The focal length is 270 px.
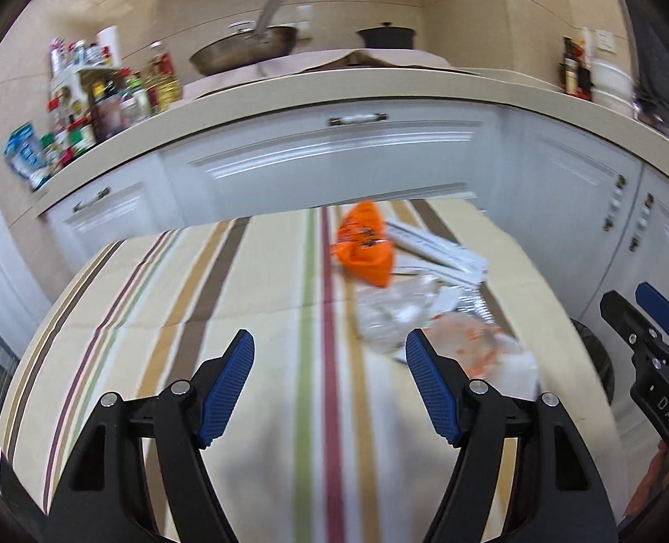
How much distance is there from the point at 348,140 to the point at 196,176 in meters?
0.316

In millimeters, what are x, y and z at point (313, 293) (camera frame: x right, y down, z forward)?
(-22, 23, 271)

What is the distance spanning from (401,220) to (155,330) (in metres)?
0.346

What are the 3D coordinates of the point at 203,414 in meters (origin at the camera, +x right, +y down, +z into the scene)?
(-0.039, 0.043, 0.065)

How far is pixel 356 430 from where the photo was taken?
0.524ft

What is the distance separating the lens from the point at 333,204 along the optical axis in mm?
572

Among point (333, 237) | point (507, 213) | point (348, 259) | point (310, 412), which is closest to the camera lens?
point (310, 412)

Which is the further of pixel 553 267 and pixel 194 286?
pixel 553 267

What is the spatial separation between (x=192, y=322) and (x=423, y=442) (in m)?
0.244

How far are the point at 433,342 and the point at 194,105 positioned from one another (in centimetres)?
50.2

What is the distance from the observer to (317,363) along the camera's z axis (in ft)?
0.678

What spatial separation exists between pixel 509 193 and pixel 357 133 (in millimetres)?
462

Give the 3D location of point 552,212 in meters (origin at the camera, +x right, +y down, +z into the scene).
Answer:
(0.522, -0.138, 0.472)

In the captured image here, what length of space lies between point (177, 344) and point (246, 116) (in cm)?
39.2

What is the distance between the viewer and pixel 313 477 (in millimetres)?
135

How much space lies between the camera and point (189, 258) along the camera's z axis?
355mm

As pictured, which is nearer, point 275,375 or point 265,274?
point 275,375

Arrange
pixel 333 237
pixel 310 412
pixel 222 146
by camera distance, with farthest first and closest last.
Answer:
pixel 222 146 > pixel 333 237 > pixel 310 412

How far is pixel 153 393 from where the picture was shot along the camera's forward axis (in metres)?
0.185

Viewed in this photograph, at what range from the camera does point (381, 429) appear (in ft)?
0.517

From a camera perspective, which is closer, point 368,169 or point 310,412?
point 310,412

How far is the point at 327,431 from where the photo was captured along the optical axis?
161 mm

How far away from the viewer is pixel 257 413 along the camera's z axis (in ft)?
0.573
